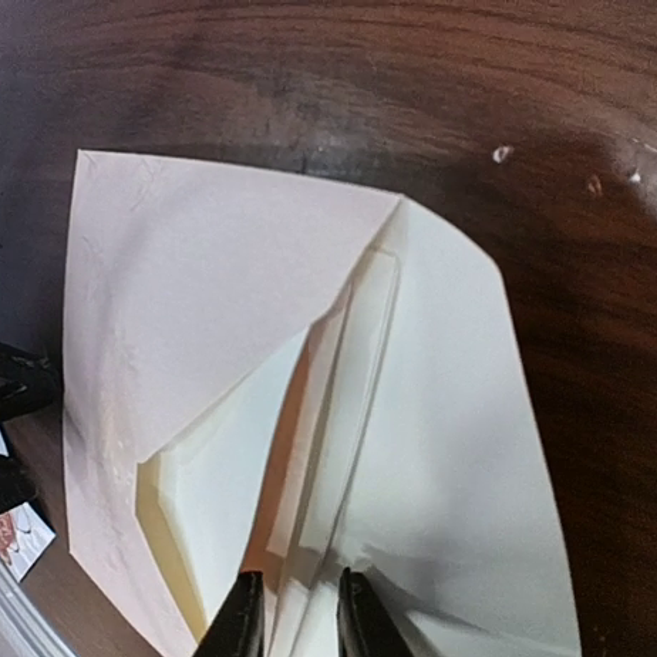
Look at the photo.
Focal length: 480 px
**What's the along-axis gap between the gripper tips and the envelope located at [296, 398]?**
2.1 cm

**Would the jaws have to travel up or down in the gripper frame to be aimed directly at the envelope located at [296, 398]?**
up

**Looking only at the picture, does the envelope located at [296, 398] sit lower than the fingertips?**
nope

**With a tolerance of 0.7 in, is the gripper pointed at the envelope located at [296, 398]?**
nope

